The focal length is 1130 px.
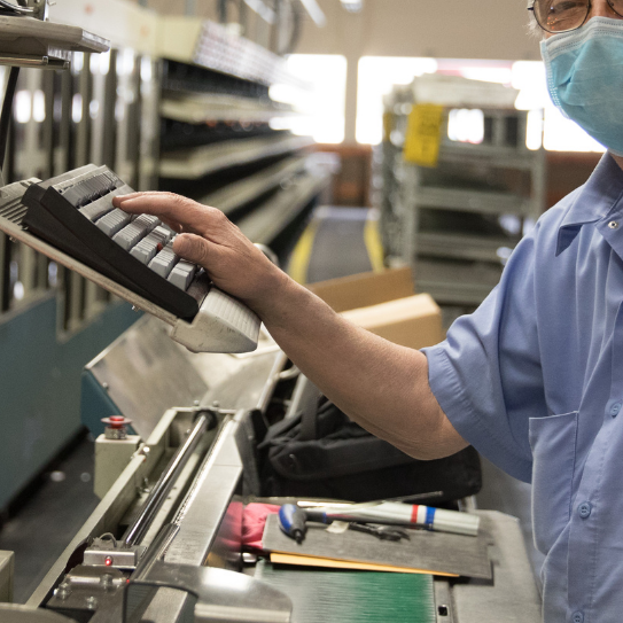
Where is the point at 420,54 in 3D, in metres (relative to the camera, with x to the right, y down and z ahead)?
(1.83, -4.32, 18.70)

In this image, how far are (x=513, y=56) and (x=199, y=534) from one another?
1780 cm

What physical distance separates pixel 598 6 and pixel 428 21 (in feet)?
58.4

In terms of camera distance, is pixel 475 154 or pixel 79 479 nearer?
pixel 79 479

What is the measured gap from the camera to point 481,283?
6291 mm

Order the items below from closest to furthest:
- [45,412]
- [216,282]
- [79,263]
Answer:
[79,263], [216,282], [45,412]

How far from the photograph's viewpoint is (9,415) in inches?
184

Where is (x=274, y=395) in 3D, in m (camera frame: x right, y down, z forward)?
(-0.09, 0.20, 2.78)

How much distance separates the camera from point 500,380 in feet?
5.38

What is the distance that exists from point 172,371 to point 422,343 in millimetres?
797

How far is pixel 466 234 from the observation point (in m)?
6.82

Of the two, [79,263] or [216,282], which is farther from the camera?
[216,282]

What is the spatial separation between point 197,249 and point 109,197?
14 cm

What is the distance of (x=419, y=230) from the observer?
22.4ft

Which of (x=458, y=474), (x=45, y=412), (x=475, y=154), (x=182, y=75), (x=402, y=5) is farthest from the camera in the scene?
(x=402, y=5)

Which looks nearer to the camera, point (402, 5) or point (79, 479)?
point (79, 479)

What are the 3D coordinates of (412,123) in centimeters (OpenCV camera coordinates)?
(57, -106, 631)

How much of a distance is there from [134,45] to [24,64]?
5388 millimetres

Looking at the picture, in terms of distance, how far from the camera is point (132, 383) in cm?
247

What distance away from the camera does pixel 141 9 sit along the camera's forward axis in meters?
6.82

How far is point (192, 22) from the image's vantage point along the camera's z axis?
7.13 meters

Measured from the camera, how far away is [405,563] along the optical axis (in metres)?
1.84

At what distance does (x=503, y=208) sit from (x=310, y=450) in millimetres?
4396
